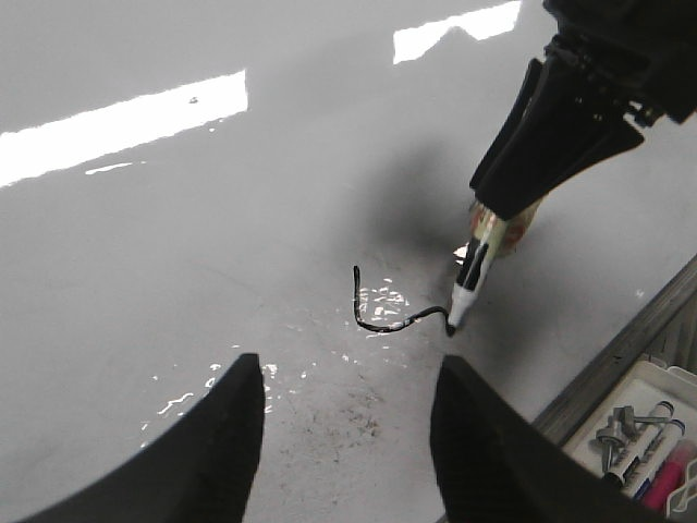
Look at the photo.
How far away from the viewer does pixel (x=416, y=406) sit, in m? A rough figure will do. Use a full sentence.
Relative to the camera, pixel (x=416, y=406) sits at a depth of 0.28 m.
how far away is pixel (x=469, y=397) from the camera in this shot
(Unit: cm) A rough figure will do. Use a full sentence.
The depth of pixel (x=469, y=397) is 9 cm.
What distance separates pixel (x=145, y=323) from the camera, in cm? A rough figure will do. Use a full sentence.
Pixel (x=145, y=323) appears at a camera distance of 23 cm.
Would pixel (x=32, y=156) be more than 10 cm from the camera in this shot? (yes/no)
Yes
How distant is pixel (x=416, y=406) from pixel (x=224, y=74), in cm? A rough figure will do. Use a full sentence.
From pixel (x=224, y=74) to pixel (x=416, y=406) it is 20 cm.
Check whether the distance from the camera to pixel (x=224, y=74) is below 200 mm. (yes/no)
No
